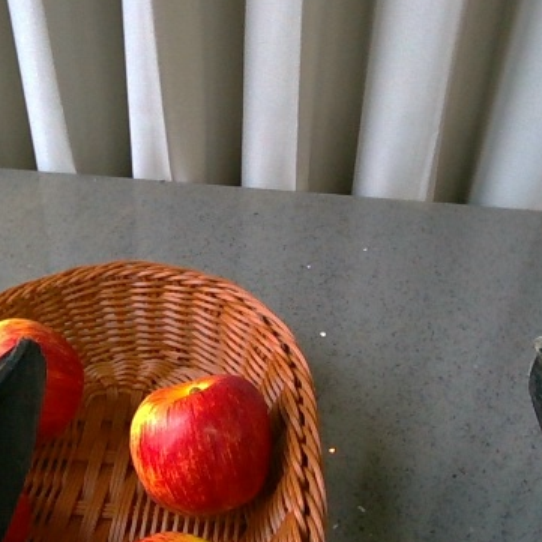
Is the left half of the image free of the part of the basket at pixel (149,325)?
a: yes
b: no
b: no
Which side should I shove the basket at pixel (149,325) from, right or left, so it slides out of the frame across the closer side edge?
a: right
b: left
a: right
